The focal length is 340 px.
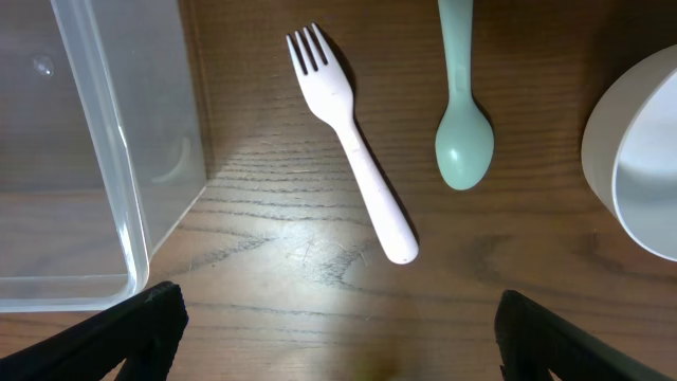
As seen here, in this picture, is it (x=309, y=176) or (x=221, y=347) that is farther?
(x=221, y=347)

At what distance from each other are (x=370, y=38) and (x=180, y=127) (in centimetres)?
12.2

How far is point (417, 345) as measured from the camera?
265 millimetres

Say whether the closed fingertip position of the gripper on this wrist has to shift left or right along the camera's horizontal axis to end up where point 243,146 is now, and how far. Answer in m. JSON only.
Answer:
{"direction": "left", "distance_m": 0.056}

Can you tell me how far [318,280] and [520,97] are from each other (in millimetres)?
174

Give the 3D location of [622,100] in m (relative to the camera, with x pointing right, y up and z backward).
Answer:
(0.141, 0.044, -0.167)

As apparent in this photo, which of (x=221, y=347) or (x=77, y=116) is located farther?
(x=221, y=347)

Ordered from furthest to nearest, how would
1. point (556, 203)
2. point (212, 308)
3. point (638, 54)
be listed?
point (212, 308) → point (556, 203) → point (638, 54)

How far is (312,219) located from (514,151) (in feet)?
0.435

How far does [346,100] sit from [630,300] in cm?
24.9

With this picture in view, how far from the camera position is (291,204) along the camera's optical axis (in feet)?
0.737

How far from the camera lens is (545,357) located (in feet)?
0.241

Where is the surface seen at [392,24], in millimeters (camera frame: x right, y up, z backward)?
(31, 88, -184)

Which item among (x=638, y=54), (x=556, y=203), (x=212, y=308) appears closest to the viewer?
(x=638, y=54)

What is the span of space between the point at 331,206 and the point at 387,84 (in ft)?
0.274

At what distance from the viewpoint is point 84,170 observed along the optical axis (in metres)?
0.216

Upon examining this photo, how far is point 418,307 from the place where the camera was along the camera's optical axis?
252 mm

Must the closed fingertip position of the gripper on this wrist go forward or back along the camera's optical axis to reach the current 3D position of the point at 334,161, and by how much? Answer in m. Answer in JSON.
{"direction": "forward", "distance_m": 0.118}

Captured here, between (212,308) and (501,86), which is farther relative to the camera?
(212,308)

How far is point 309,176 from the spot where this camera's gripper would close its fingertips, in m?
0.131

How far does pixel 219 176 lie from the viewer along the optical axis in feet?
0.717

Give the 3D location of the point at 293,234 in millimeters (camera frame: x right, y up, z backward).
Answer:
(-28, -30, -232)

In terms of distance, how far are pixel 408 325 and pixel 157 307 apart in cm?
21.4

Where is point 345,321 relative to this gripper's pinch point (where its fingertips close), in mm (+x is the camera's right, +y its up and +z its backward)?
(8, -64, -163)

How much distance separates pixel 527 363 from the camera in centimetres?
8.2

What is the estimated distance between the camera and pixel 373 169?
0.211 metres

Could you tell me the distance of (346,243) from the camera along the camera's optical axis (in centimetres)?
23.4
